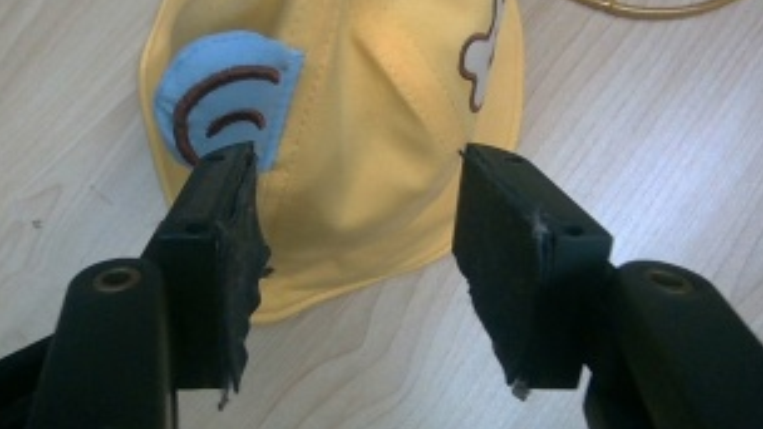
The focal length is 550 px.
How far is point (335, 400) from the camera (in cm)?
24.5
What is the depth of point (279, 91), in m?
0.151
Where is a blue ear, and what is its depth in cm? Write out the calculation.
Pixel: (222, 109)
Endpoints: (160, 82), (284, 117)
Apparent size = √((284 − 160)² + (117 − 82)²) = 129 px
Real size ≈ 3.6 cm
Distance from the camera = focal length × real size ÷ apparent size = 550 × 3.6 ÷ 129 = 15.3 cm
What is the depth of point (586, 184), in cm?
25.6
